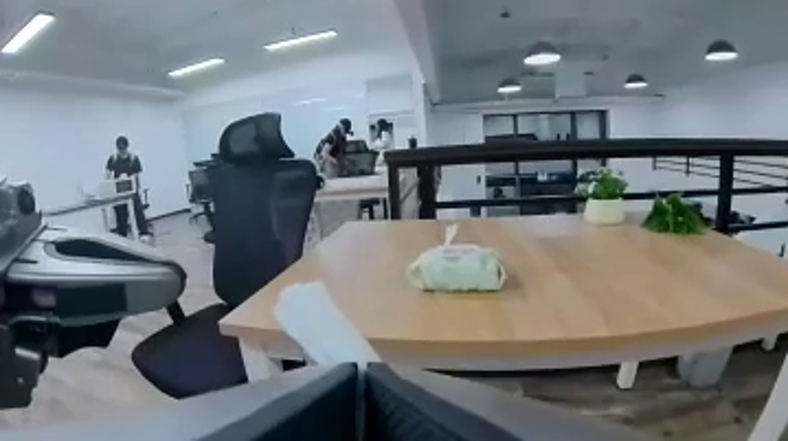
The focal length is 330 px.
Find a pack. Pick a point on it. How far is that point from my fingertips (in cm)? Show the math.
Where the fingertips would meet: at (340, 361), depth ~ 10.7 cm
Pack: at (457, 266), depth ~ 56.3 cm
Ahead = object depth - fingertip depth = 56.3 - 10.7 = 45.6 cm
Right of the fingertips ~ 17.6 cm
Down from the fingertips ~ 5.3 cm
Distance = sqrt(ahead**2 + right**2 + down**2) = sqrt(45.6**2 + 17.6**2 + 5.3**2) = 49.2 cm
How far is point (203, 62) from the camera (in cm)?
560.4
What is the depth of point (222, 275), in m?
1.260
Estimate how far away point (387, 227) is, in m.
1.123
